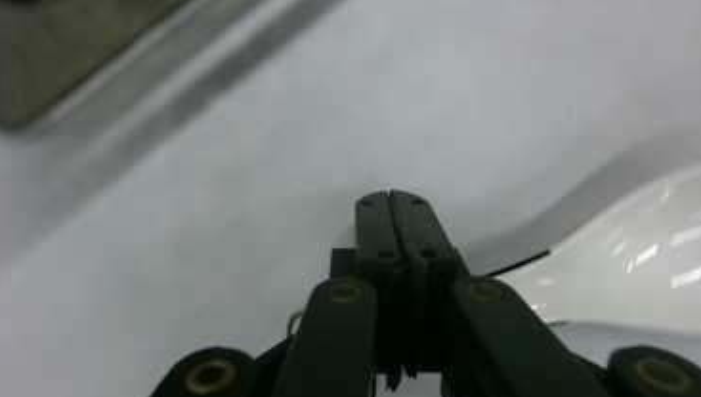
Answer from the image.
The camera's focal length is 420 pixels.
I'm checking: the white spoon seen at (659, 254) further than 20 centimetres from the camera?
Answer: nope
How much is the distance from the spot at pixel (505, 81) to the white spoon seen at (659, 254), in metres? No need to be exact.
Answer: 0.06 metres
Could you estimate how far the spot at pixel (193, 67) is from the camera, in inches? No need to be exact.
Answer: 4 inches
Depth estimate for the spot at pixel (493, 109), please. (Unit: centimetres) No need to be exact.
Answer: 11 centimetres
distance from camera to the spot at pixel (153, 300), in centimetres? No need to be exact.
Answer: 11 centimetres
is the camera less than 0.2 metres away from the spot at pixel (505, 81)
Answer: yep
